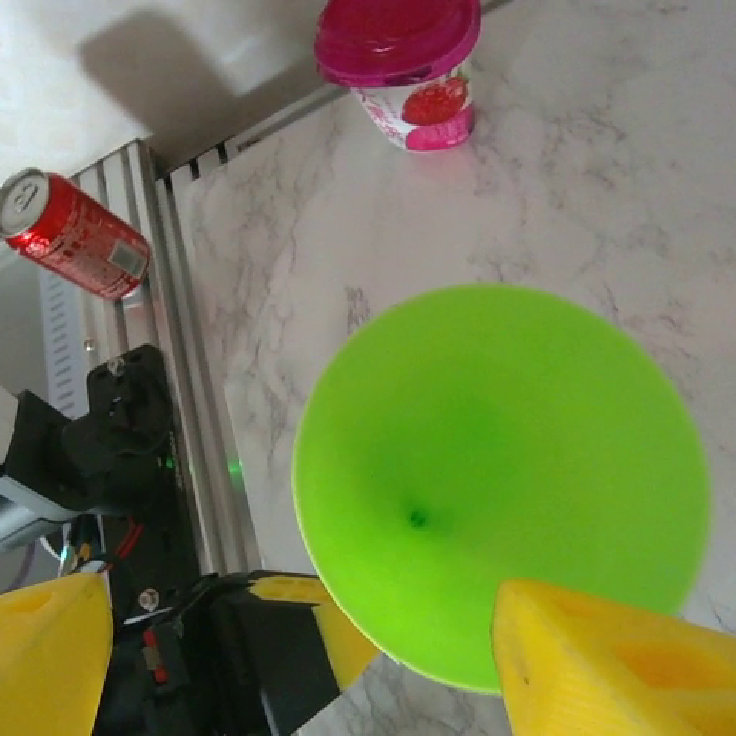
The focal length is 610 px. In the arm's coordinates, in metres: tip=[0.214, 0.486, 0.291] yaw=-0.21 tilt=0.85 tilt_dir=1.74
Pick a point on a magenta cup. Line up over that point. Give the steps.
Magenta cup: pixel (397, 52)
Spot straight below the gripper: (497, 593)
Offset right in the image ≈ -0.013 m
Offset up in the image ≈ 0.283 m
Image right, in the arm's axes = (cos(yaw), sin(yaw)) = (cos(-0.21), sin(-0.21)) = (0.978, -0.208)
Image up, in the arm's axes = (-sin(yaw), cos(yaw)) = (0.208, 0.978)
Move = offset right × image right + offset up × image up = -0.013 × (0.978, -0.208) + 0.283 × (0.208, 0.978) = (0.046, 0.279) m
Goal = tip + move = (0.214, 0.486) + (0.046, 0.279) = (0.260, 0.765) m
Length of the move = √(0.046² + 0.279²) = 0.283 m
Lined up before moving (within 0.02 m)? 0.283 ≥ 0.02, so no
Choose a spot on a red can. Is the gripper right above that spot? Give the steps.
Red can: pixel (57, 226)
Spot straight below the gripper: (497, 593)
Offset right in the image ≈ -0.261 m
Offset up in the image ≈ 0.239 m
Image right, in the arm's axes = (cos(yaw), sin(yaw)) = (cos(-0.21), sin(-0.21)) = (0.978, -0.208)
Image up, in the arm's axes = (-sin(yaw), cos(yaw)) = (0.208, 0.978)
Move = offset right × image right + offset up × image up = -0.261 × (0.978, -0.208) + 0.239 × (0.208, 0.978) = (-0.206, 0.288) m
Goal = tip + move = (0.214, 0.486) + (-0.206, 0.288) = (0.008, 0.774) m
Length of the move = √((-0.206)² + 0.288²) = 0.354 m
Lined up (within 0.02 m)? 0.354 ≥ 0.02, so no
